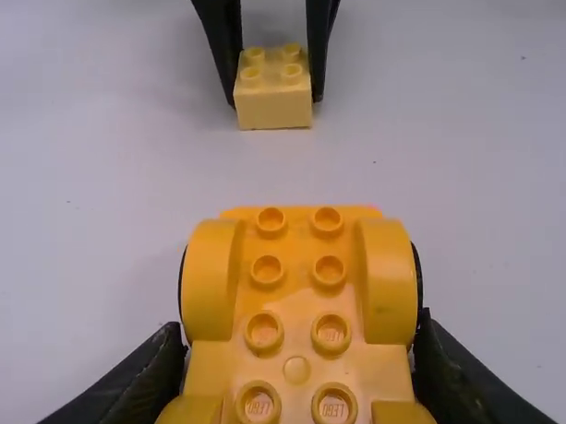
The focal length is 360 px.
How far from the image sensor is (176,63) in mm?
200

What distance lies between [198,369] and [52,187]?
0.12m

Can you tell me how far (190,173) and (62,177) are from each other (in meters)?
0.05

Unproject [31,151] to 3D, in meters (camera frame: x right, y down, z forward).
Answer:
(-0.112, -0.027, 0.160)

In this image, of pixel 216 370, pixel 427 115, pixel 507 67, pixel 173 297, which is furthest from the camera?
pixel 507 67

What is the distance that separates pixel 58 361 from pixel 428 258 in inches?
4.71

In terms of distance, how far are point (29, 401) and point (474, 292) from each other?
0.13 m

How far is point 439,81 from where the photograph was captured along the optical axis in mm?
182

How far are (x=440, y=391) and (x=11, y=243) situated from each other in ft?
0.48

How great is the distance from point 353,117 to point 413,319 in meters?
0.11

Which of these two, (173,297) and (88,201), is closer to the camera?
(173,297)

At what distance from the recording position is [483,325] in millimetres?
107

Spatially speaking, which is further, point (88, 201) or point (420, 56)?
point (420, 56)

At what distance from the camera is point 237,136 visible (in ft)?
0.53

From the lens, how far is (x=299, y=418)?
7.3 centimetres

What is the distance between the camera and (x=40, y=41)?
219 millimetres

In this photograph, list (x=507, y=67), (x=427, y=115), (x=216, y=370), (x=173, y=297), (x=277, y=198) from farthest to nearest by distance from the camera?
(x=507, y=67) → (x=427, y=115) → (x=277, y=198) → (x=173, y=297) → (x=216, y=370)

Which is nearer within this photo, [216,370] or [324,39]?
[216,370]

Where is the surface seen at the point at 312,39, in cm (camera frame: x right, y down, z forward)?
(1.2, -7.0, 14.6)

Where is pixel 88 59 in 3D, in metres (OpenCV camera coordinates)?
(-0.111, -0.087, 0.205)

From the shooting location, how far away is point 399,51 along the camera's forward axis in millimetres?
201

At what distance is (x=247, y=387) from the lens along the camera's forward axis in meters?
0.07

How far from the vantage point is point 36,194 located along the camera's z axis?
0.475ft
